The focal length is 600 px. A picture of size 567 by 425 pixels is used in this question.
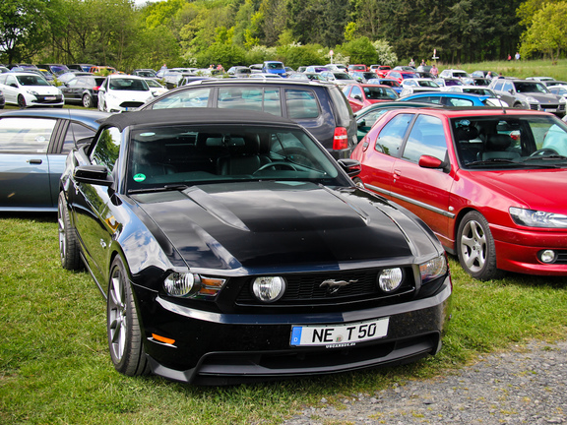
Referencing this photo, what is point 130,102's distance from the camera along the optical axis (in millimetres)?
23283

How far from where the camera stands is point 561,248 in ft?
16.4

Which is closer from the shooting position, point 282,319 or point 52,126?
point 282,319

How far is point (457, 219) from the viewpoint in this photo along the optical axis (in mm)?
5833

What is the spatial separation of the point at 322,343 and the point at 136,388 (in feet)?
3.55

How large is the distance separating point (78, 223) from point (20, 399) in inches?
86.7

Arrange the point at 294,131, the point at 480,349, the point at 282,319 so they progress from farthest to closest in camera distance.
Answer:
the point at 294,131, the point at 480,349, the point at 282,319

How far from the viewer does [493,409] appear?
317cm

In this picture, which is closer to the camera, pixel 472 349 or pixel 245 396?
pixel 245 396

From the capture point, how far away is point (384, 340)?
3.18m

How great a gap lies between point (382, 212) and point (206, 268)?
1346mm

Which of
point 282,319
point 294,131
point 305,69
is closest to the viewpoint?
point 282,319

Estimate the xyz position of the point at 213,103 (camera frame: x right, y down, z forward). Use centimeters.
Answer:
(-111, -172, 946)

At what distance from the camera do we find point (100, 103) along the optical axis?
24.3 m

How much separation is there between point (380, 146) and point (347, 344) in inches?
183

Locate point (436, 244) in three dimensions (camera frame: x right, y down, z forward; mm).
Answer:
(921, 192, 3606)

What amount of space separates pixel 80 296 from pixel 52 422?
2055 millimetres

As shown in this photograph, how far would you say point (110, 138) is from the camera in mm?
4735

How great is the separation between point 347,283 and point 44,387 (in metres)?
1.76

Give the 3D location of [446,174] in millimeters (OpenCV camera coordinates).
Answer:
(1637, -381, 6024)

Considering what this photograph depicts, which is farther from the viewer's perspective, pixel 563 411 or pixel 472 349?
pixel 472 349

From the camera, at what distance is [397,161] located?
272 inches

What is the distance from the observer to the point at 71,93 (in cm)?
3056
